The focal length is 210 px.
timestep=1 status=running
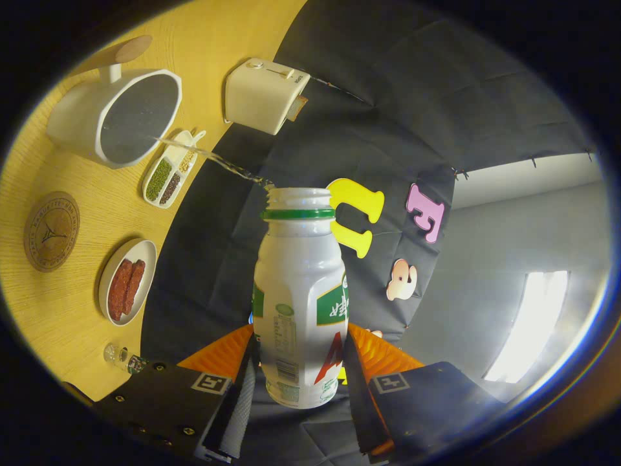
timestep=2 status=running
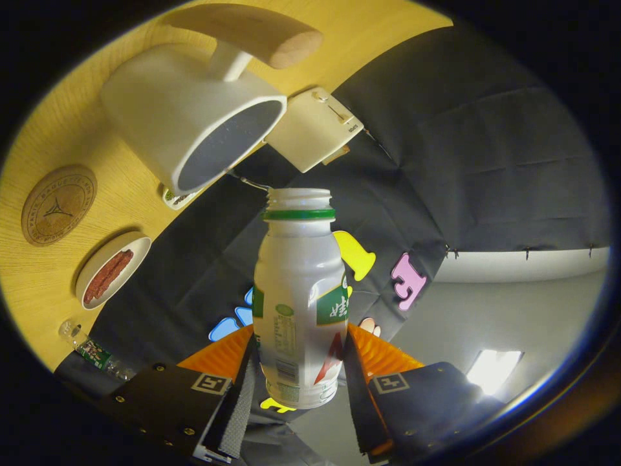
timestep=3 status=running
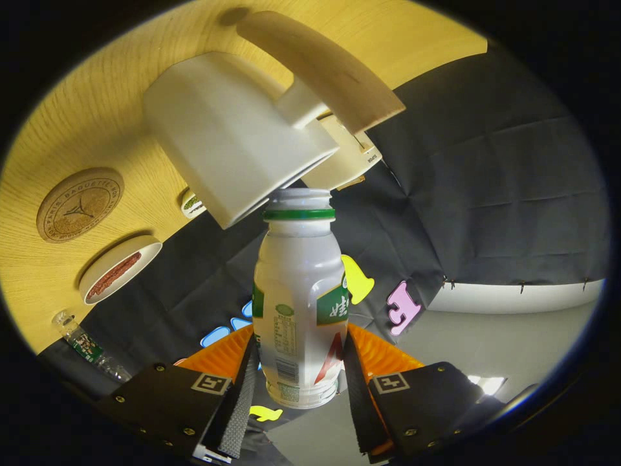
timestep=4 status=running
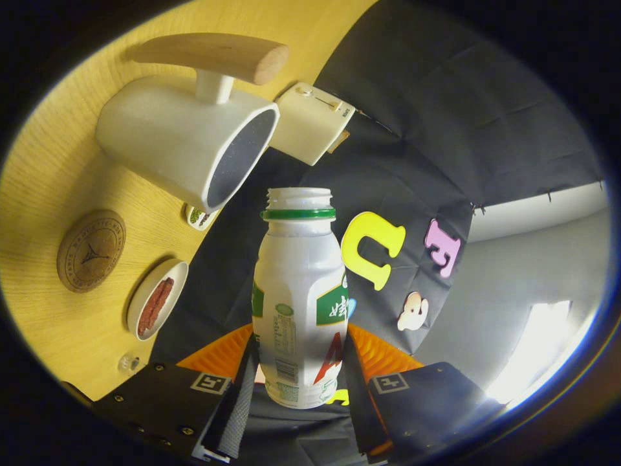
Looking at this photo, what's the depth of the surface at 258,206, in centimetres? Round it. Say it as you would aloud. Seventy-six centimetres.
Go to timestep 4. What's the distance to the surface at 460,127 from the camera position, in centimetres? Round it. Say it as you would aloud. Seventy-six centimetres.
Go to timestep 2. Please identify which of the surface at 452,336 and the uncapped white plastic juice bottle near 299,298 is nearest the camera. The uncapped white plastic juice bottle near 299,298.
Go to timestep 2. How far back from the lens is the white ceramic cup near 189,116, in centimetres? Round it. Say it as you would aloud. Six centimetres.
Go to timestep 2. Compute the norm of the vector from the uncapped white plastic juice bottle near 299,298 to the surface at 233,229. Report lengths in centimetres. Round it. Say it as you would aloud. Sixty-seven centimetres.
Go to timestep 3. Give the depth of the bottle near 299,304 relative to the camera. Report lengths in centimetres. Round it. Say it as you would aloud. Nine centimetres.
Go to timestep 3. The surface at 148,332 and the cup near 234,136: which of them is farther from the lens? The surface at 148,332.
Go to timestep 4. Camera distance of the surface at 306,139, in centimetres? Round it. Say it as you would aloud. Fifty centimetres.
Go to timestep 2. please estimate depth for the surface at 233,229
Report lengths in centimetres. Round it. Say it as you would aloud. Seventy-one centimetres.
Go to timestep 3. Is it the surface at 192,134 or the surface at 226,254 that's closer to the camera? The surface at 192,134.
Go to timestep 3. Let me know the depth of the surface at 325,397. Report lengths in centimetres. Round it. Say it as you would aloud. Eleven centimetres.
